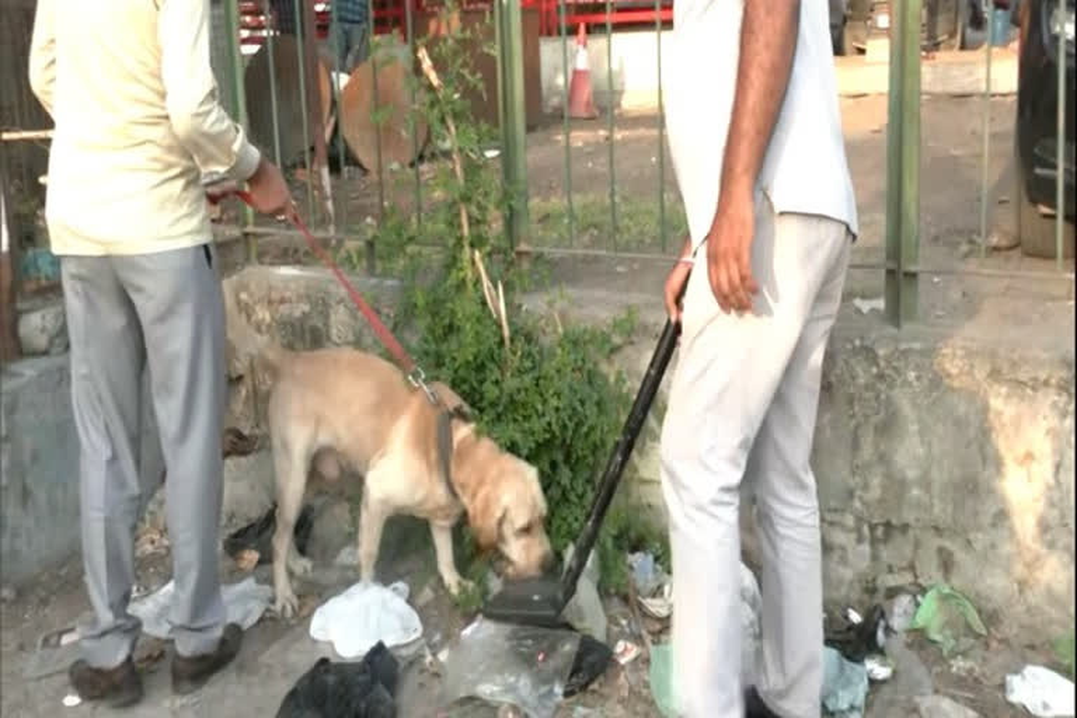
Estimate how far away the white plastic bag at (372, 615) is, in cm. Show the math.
Edges: (309, 635), (414, 608)
Actual size ≈ 33.1 cm
Apparent size = √((414 − 309)² + (635 − 608)²) = 108 px
Focal length ≈ 1340 px
Distance = focal length × actual size / apparent size = 1340 × 33.1 / 108 = 410.7 cm
